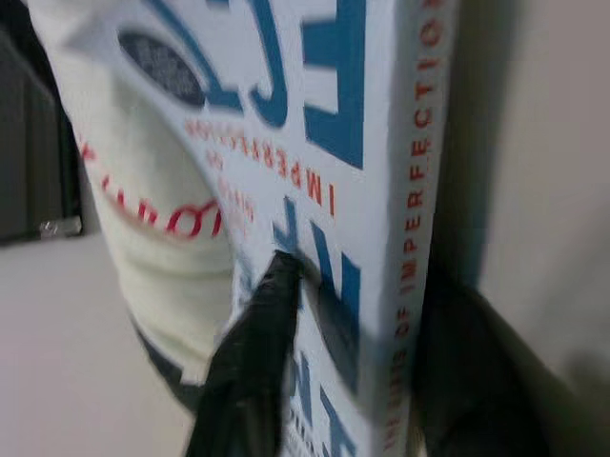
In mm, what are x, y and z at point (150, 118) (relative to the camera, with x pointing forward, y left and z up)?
(170, 68, 47)

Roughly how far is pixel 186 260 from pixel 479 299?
178 mm

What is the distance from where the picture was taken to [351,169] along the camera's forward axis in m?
0.067

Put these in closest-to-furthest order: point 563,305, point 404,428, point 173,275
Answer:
point 563,305 < point 404,428 < point 173,275

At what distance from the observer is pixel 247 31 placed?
81 millimetres

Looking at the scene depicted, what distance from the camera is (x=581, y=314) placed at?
6.2cm

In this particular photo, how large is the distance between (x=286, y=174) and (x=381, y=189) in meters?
0.036

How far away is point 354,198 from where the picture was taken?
69mm

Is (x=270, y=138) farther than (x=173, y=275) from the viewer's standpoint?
No

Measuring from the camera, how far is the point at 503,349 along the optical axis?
0.070 meters

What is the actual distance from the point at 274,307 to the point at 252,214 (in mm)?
63

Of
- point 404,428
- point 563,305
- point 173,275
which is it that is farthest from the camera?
point 173,275

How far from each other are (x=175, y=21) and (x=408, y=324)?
0.093m

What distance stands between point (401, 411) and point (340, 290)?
0.031 meters

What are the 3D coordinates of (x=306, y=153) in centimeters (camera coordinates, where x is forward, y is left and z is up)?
(8.0, 0.0, 1.5)

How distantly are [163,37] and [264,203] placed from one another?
5.5cm

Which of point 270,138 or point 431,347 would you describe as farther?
point 270,138

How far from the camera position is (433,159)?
2.40 inches

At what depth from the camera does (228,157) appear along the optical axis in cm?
13.8

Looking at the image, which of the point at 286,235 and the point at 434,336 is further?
the point at 286,235

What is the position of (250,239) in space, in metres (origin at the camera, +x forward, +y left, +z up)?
(0.159, 0.023, -0.005)

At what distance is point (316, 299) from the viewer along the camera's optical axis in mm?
99

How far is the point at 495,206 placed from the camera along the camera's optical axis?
0.066m
